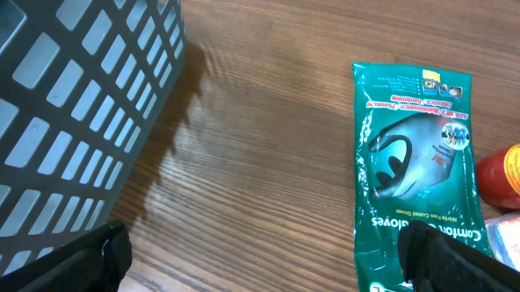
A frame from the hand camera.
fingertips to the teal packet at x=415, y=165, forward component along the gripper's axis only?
18.4 centimeters

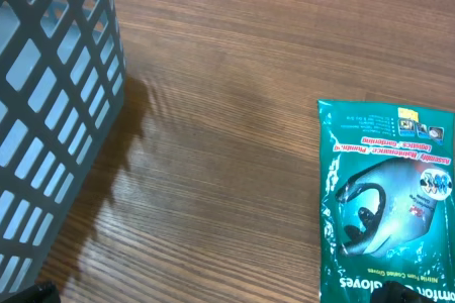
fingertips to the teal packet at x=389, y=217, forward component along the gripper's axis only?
18.4 centimeters

